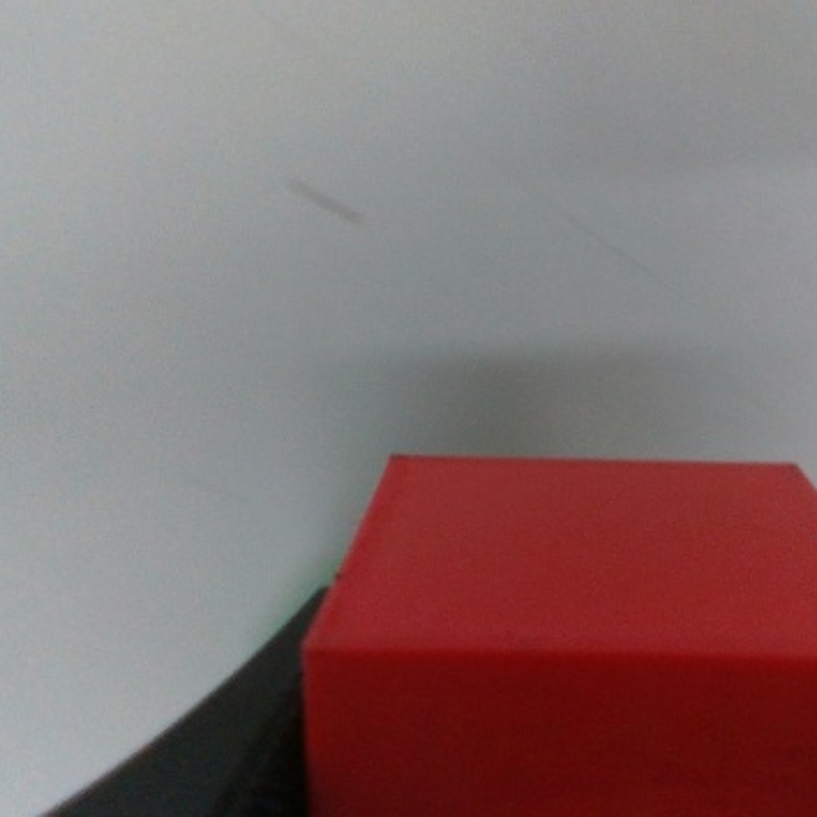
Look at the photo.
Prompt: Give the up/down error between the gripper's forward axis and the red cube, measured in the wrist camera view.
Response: 0.024 m up.

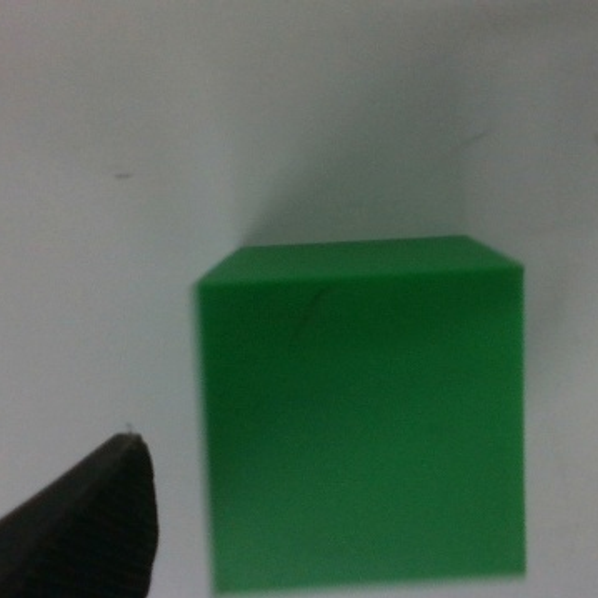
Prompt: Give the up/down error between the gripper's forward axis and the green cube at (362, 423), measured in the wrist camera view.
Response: 0.013 m up.

